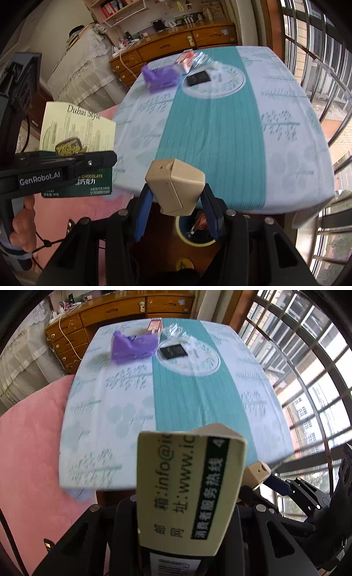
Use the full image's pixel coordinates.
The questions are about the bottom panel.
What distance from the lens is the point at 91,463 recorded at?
0.238 m

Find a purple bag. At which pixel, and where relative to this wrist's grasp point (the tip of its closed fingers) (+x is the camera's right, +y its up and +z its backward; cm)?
(132, 346), offset (-10.7, 26.4, -13.8)

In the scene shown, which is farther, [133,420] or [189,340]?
[189,340]

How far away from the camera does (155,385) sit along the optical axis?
30.6 centimetres

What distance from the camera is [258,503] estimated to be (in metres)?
0.107

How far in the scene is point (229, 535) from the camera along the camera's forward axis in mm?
49

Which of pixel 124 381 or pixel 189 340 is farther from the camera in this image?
pixel 189 340

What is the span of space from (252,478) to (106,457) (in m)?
0.253

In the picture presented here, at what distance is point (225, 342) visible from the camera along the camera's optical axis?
409mm

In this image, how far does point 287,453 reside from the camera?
29.5 cm

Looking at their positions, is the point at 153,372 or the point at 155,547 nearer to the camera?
the point at 155,547

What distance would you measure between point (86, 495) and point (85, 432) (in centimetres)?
19.6

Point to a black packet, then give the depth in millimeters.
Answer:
[174,351], 345 millimeters

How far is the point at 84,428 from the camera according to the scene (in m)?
0.257

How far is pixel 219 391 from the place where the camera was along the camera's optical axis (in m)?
0.322

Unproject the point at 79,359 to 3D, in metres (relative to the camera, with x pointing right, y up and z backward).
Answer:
(-0.864, 0.714, -0.838)

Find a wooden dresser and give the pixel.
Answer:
(123, 312)

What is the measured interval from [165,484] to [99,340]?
1.890 ft

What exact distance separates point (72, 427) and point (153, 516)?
1.034ft

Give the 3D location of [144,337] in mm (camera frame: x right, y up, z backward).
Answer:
(-76, 248, -259)
